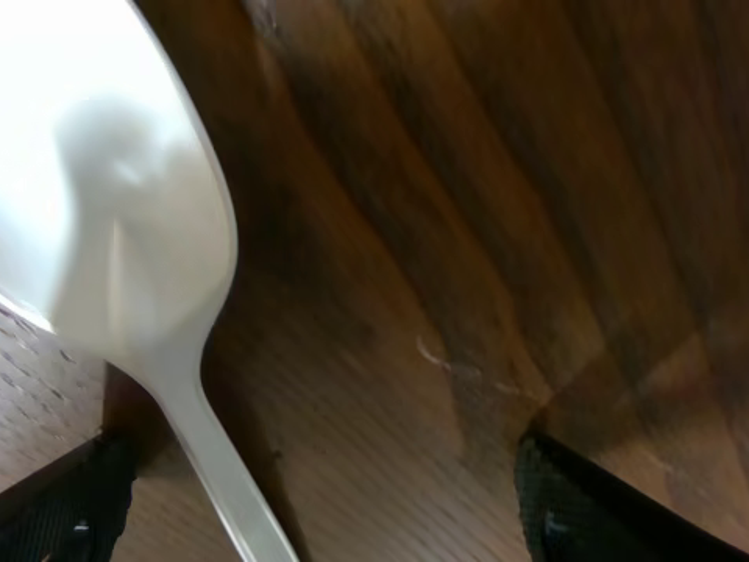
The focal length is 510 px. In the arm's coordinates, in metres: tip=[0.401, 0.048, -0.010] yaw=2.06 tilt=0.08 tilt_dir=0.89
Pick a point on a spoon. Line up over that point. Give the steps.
Spoon: pixel (10, 106)
Where the gripper would land: (312, 456)
Offset right in the image ~ -0.036 m
Offset up in the image ~ 0.064 m
Image right, in the arm's axes = (cos(yaw), sin(yaw)) = (cos(2.06), sin(2.06)) = (-0.470, 0.883)
Image up, in the arm's axes = (-sin(yaw), cos(yaw)) = (-0.883, -0.470)
Move = offset right * image right + offset up * image up = -0.036 * (-0.470, 0.883) + 0.064 * (-0.883, -0.470) = (-0.040, -0.062) m
Target = tip + move = (0.401, 0.048) + (-0.040, -0.062) = (0.361, -0.014) m
Distance to move = sqrt((-0.040)**2 + (-0.062)**2) = 0.074 m
Lined up before moving (within 0.02 m)? 0.074 >= 0.02, so no
